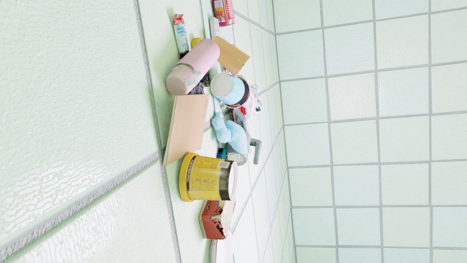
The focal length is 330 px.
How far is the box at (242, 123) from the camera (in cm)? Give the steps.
Edges: (231, 109), (251, 151)
Actual size ≈ 17.6 cm
Apparent size = √((251 - 231)² + (151 - 109)²) = 47 px
Distance = focal length × actual size / apparent size = 330 × 17.6 / 47 = 123.6 cm
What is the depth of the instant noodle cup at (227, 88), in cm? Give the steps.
Edges: (210, 90), (249, 90)
Actual size ≈ 12.5 cm
Apparent size = 249 - 210 = 39 px
Distance = focal length × actual size / apparent size = 330 × 12.5 / 39 = 105.8 cm
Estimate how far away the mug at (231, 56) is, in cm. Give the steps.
Edges: (212, 39), (246, 62)
Actual size ≈ 12.6 cm
Apparent size = √((246 - 212)² + (62 - 39)²) = 41 px
Distance = focal length × actual size / apparent size = 330 × 12.6 / 41 = 101.4 cm
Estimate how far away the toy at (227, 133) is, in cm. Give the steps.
Edges: (211, 121), (247, 146)
Actual size ≈ 14.3 cm
Apparent size = √((247 - 211)² + (146 - 121)²) = 44 px
Distance = focal length × actual size / apparent size = 330 × 14.3 / 44 = 107.2 cm
